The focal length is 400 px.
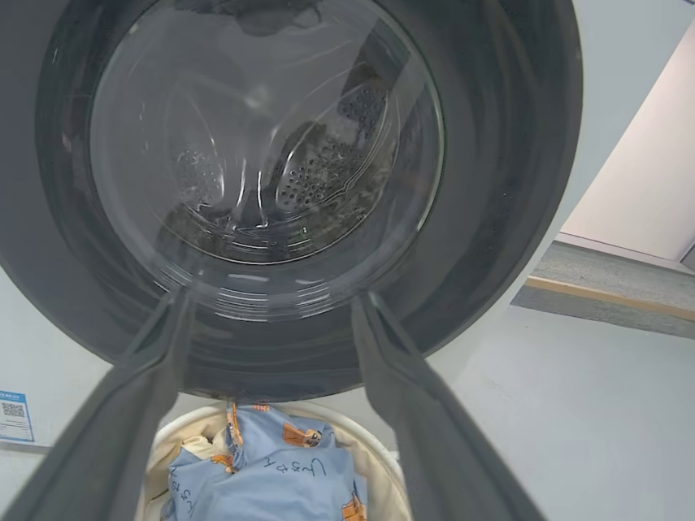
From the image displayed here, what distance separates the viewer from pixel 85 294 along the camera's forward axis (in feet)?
1.142

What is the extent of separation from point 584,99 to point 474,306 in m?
0.206

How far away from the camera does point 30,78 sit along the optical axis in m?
0.257

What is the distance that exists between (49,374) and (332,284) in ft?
1.176

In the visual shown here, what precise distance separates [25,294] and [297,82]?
319 mm

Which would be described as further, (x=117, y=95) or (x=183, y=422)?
(x=183, y=422)

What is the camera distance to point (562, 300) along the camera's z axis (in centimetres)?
143.0

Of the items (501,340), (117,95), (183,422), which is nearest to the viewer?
(117,95)

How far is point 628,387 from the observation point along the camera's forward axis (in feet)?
3.963

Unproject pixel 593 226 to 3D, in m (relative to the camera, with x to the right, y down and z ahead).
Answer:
(1.018, -0.142, 1.818)

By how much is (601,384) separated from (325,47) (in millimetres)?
1211

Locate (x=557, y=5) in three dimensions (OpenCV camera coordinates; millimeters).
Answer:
(138, -169, 280)

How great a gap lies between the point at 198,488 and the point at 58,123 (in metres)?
0.372

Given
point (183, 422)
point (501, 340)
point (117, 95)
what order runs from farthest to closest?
point (501, 340) > point (183, 422) > point (117, 95)

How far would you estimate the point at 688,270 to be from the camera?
200.0 cm

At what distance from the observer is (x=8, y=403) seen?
45.5cm

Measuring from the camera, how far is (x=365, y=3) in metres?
0.302

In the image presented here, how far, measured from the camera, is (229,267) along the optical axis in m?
0.424

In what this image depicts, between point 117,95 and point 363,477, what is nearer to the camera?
point 117,95

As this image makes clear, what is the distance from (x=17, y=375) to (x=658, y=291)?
197.8cm

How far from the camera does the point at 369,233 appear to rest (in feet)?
1.409

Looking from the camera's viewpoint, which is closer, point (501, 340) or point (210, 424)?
point (210, 424)

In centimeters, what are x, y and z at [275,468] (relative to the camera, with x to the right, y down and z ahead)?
(-7.1, 20.9, 39.6)
